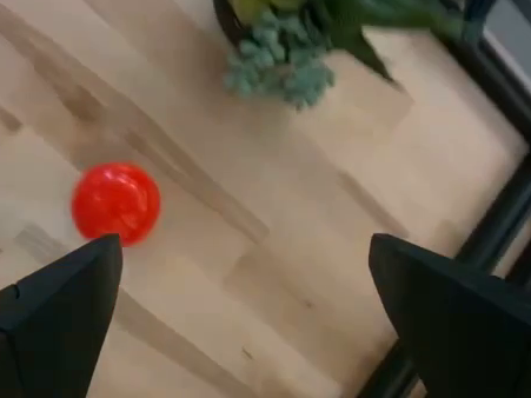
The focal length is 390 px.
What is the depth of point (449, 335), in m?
0.077
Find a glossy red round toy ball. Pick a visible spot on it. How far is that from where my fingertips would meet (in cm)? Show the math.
Where the fingertips would meet: at (258, 252), depth ~ 10.9 cm
Glossy red round toy ball: at (117, 193), depth ~ 22.6 cm
Forward = object depth - fingertip depth = 22.6 - 10.9 = 11.7 cm
Right of the fingertips ~ -7.2 cm
Down from the fingertips ~ -1.4 cm
Straight-line distance = sqrt(forward**2 + right**2 + down**2) = sqrt(11.7**2 + (-7.2)**2 + (-1.4)**2) = 13.8 cm
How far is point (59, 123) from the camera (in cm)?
25.4
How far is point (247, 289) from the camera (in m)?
0.286
